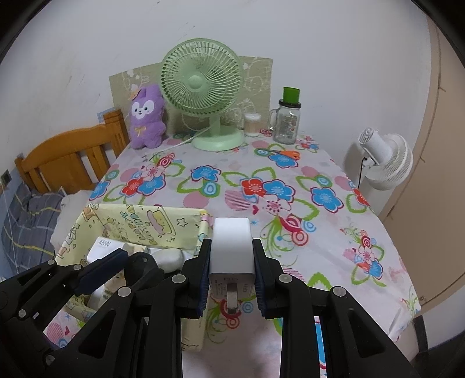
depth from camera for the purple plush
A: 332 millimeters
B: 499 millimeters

B

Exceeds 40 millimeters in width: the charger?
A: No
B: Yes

A

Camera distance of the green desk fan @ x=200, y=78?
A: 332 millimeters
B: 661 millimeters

A

